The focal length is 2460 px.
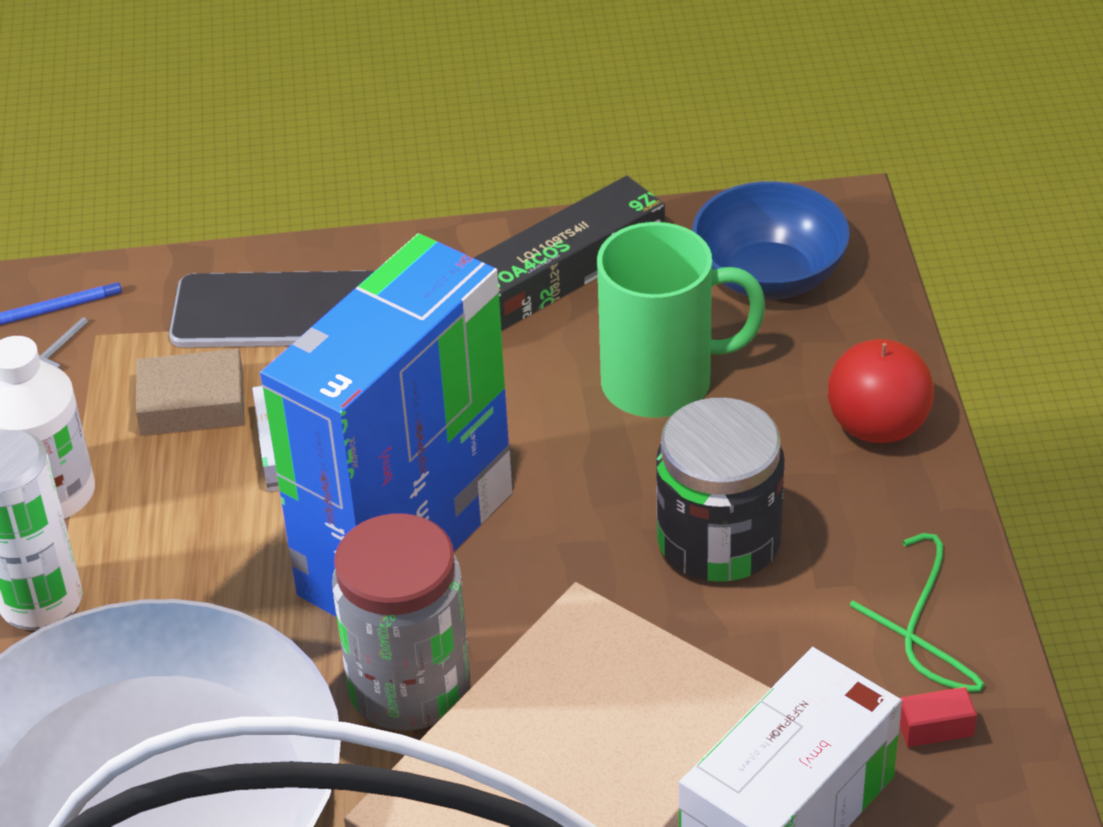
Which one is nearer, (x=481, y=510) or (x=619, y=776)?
(x=619, y=776)

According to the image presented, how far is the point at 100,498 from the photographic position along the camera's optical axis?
5.361 feet

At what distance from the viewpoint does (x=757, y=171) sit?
307.3 centimetres

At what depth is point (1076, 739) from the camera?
2.43 meters

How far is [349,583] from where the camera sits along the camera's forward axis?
55.50 inches

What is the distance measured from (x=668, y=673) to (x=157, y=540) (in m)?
0.36

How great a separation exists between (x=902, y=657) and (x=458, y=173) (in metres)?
1.68

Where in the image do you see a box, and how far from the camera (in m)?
(189,391), 1.670 m

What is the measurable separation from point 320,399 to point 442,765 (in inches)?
12.37

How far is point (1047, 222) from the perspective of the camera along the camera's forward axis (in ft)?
9.79

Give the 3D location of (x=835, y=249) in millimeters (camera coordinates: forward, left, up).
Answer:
(1754, -202, 117)

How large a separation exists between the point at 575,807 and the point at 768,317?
0.46 metres

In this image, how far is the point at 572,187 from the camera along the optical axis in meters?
3.06

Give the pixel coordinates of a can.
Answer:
(33, 538)

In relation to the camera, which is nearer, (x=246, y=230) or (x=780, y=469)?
(x=780, y=469)

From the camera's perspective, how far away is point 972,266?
2.93 metres

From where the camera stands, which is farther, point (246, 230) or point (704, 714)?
point (246, 230)

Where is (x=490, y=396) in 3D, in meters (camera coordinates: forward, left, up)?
(1.544, 0.038, 0.011)

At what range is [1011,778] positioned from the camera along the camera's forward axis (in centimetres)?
144.5
